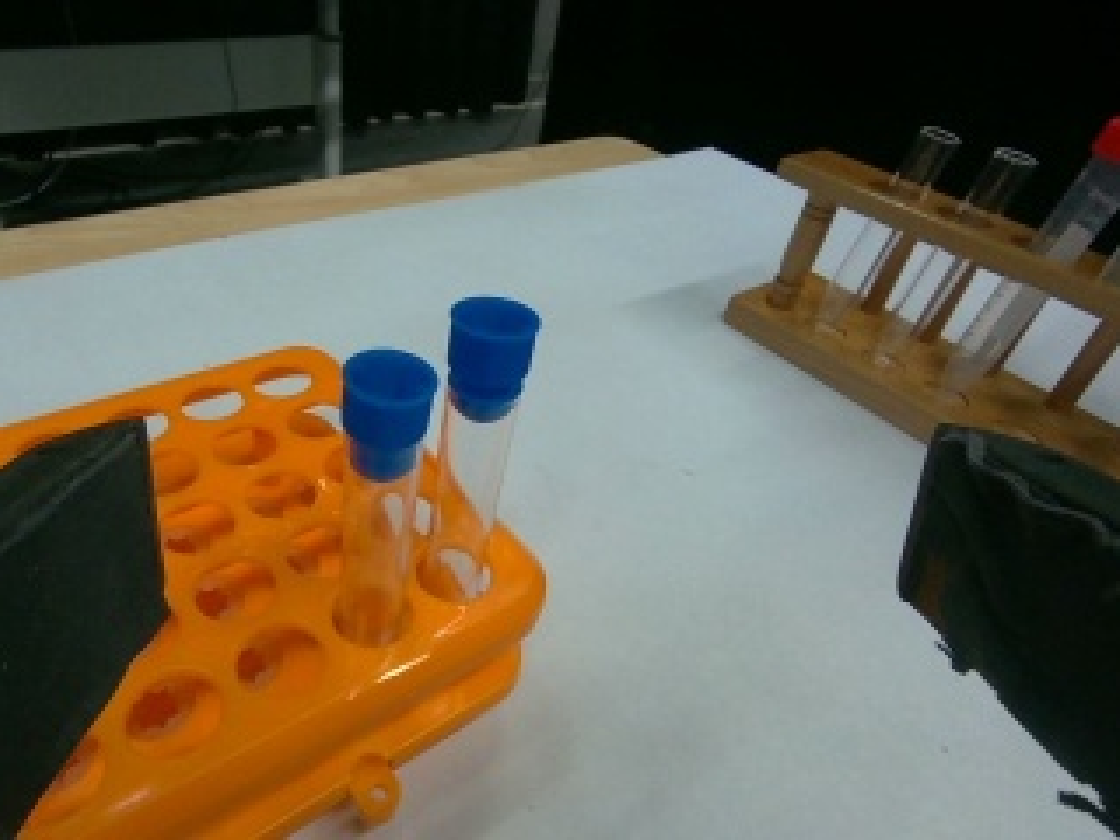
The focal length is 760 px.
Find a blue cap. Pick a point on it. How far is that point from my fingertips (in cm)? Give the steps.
Where the fingertips would meet: pixel (523, 471), depth ≈ 11.4 cm
Blue cap: pixel (390, 376), depth ≈ 13.0 cm
Forward = object depth − fingertip depth = 13.0 − 11.4 = 1.6 cm
Right of the fingertips ≈ -2.1 cm
Down from the fingertips ≈ -1.5 cm
Total distance = √(forward² + right² + down²) = √(1.6² + (-2.1)² + (-1.5)²) = 3.0 cm
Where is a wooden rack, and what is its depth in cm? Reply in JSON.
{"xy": [1006, 407], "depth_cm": 32.7}
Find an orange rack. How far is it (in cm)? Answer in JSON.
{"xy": [264, 719], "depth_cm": 14.8}
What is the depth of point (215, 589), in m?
0.17
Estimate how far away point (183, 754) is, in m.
0.14
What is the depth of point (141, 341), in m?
0.33
